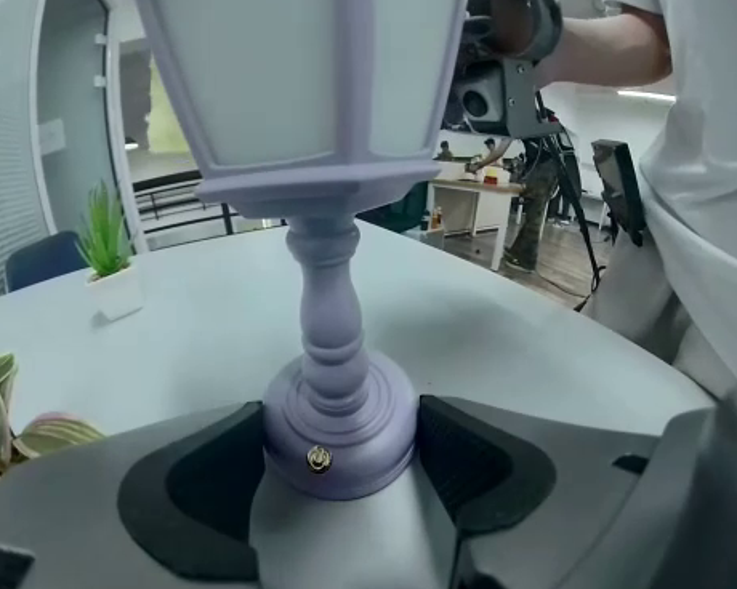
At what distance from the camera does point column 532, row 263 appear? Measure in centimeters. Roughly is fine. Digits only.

229

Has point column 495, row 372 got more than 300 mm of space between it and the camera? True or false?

false

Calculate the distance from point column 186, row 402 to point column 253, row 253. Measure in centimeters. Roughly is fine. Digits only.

26

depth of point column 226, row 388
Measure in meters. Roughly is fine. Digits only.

0.12

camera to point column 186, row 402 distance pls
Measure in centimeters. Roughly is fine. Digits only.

11

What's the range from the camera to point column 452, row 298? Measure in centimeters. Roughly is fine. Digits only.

23

